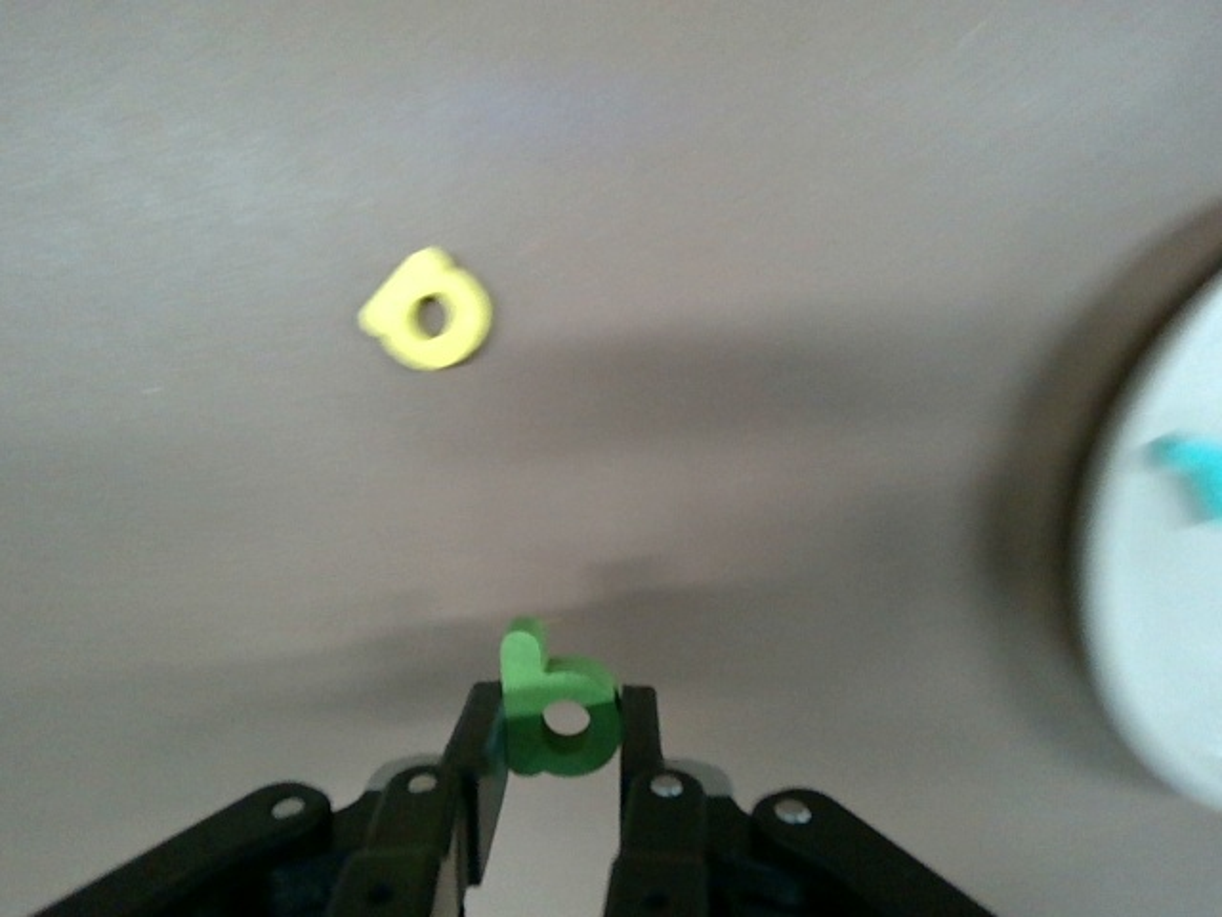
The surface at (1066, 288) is 0.0 inches above the work surface.
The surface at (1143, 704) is 0.6 inches above the work surface.
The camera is 7.7 inches above the work surface.
